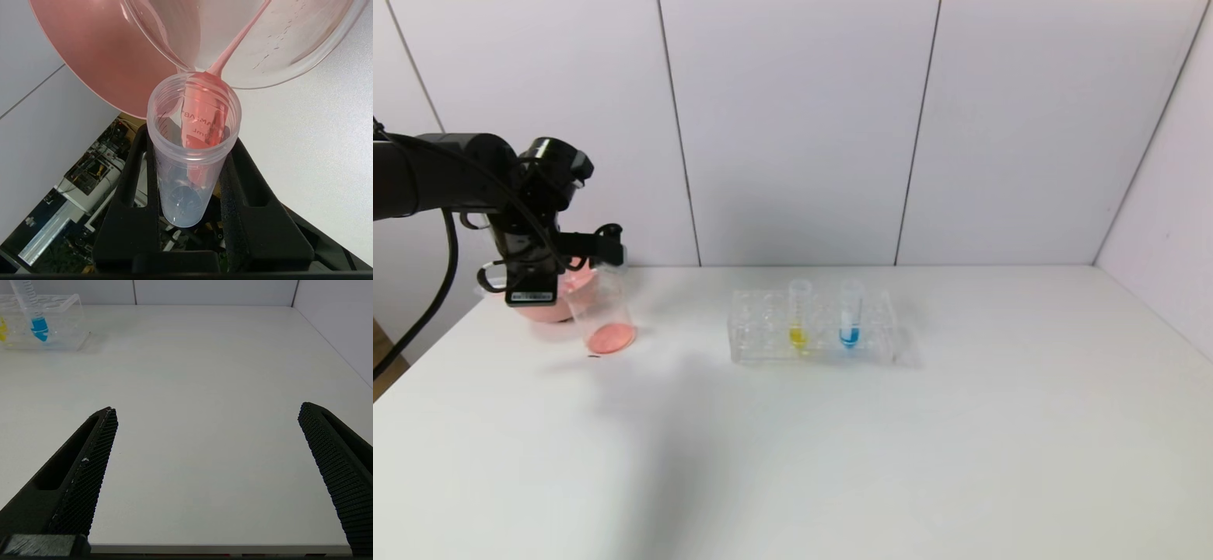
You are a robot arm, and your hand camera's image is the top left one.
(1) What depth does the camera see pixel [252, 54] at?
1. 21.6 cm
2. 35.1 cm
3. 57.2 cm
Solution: 1
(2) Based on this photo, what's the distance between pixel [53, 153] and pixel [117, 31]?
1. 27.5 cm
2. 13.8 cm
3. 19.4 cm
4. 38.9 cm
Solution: 4
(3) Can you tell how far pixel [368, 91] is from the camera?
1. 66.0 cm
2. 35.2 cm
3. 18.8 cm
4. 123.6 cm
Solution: 3
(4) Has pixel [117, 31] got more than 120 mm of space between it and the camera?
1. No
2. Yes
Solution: 2
